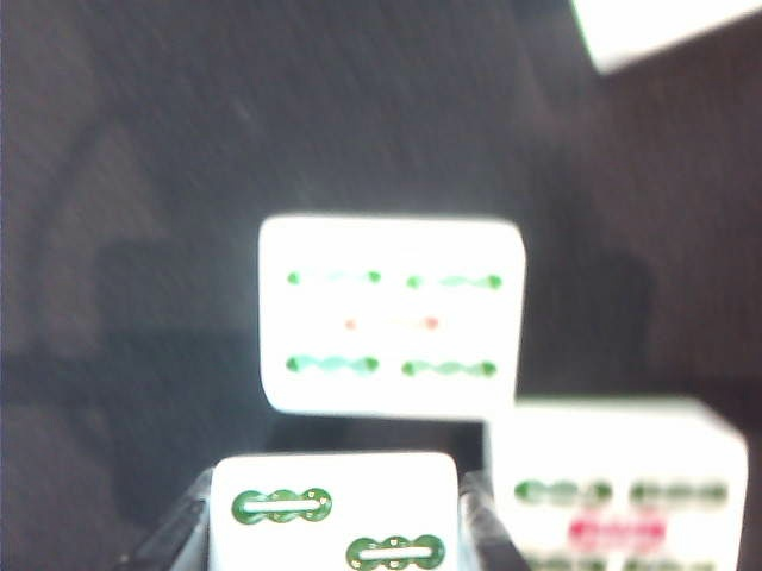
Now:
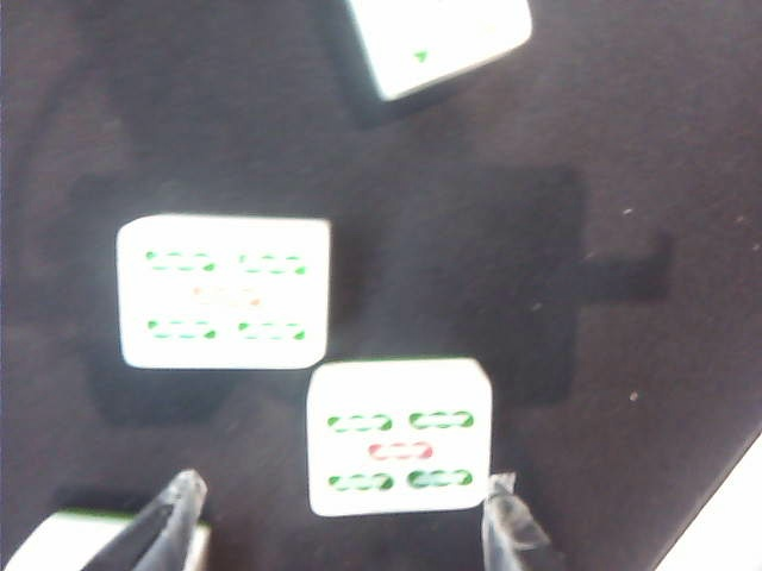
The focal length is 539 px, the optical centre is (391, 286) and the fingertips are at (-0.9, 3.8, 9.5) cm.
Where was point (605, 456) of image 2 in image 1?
out of view
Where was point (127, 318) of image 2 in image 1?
[267, 347]
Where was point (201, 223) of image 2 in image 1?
[363, 222]
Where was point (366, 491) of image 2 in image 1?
out of view
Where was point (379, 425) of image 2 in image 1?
[588, 496]
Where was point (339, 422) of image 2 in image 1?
[535, 489]
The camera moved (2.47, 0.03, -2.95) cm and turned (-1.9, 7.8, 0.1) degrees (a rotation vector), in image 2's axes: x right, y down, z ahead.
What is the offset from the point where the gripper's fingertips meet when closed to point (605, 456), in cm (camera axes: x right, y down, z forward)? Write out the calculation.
Match in image 1: out of view, so can't triangulate
Estimated depth: about 16.3 cm
Right of the camera = (x - centre x) * depth / focal length = (605 - 391) * 16.3 / 539 = 6.5 cm
Down from the camera = (y - centre y) * depth / focal length = (456 - 286) * 16.3 / 539 = 5.1 cm
Offset = (right, down, depth) - fingertips = (6.5, 5.1, 16.3) - (-0.9, 3.8, 9.5) = (7.4, 1.3, 6.8) cm
Between the fingers? no
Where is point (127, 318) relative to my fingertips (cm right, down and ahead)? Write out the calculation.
Match in image 1: (267, 347)
Lens distortion: small
Corrected for the turn = (267, 347) rotated by (1.9, -7.8, -0.1) degrees = (187, 331)
Disparity in x = 187 - 127 = 60 px
Pixels from centre = 187 - 391 = -204 px
Depth = (focal length * move right - pixels from centre * move ahead) / disparity = (539 * 2.47 - (-204) * (-2.95)) / 60 = (1331.33 - 601.8) / 60 = 729.53 / 60 = 12.2 cm
Right of the camera = (x - centre x) * depth / focal length = (127 - 391) * 12.2 / 539 = -6.0 cm
Down from the camera = (y - centre y) * depth / focal length = (318 - 286) * 12.2 / 539 = 0.7 cm
Offset = (right, down, depth) - fingertips = (-6.0, 0.7, 12.2) - (-0.9, 3.8, 9.5) = (-5.1, -3.1, 2.7) cm
Between the fingers? no
